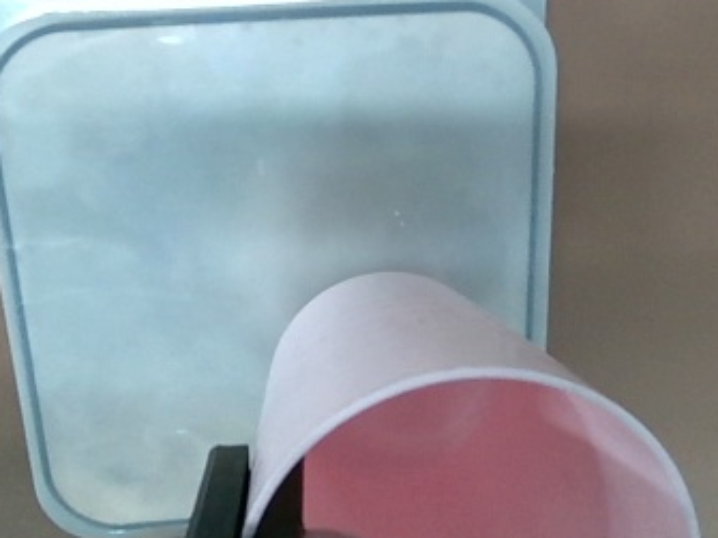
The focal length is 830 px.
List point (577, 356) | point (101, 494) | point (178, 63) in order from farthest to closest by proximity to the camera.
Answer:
point (577, 356) → point (101, 494) → point (178, 63)

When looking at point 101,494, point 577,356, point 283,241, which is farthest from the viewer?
point 577,356

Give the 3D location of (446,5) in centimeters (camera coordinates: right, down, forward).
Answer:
(2.1, -6.4, 19.6)

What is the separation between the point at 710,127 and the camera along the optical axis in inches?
10.09

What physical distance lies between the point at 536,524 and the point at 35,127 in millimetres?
145

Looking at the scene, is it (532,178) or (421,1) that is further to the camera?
(532,178)

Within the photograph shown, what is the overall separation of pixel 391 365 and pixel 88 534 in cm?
14.0

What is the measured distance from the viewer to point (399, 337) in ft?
0.499

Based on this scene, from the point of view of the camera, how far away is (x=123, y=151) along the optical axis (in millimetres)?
199

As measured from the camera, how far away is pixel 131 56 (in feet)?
0.625

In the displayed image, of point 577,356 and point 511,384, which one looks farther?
point 577,356

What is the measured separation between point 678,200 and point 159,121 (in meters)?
0.163

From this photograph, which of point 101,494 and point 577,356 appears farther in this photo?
point 577,356

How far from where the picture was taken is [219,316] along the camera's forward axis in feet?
0.720

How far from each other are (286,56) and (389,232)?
0.053 metres

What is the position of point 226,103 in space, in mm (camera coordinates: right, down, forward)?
(-32, -40, 198)

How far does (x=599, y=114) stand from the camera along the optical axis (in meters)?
0.248

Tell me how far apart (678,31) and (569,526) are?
14.7cm

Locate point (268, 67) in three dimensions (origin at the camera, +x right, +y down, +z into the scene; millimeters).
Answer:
(-22, -49, 197)

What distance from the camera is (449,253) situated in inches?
8.75

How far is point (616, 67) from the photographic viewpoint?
0.244 metres

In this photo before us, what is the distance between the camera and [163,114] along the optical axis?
7.75 inches

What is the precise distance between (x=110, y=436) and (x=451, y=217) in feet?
0.360
